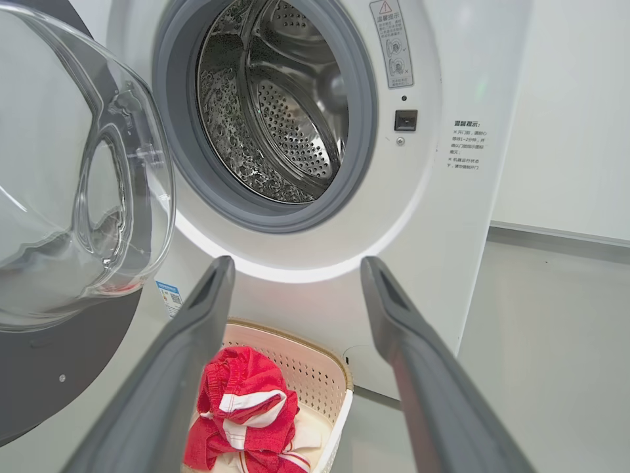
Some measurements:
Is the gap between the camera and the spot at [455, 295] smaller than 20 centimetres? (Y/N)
N
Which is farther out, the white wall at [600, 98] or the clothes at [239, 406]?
The white wall
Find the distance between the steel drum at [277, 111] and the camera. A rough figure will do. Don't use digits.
Eighty centimetres
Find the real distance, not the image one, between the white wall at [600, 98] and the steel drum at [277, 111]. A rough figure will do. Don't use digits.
Sixty-nine centimetres
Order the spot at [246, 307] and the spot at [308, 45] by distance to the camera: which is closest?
The spot at [246, 307]
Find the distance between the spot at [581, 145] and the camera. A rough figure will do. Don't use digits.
Seventy-seven centimetres
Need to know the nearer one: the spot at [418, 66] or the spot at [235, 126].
The spot at [418, 66]
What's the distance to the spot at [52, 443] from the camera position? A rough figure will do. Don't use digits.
Forty-seven centimetres
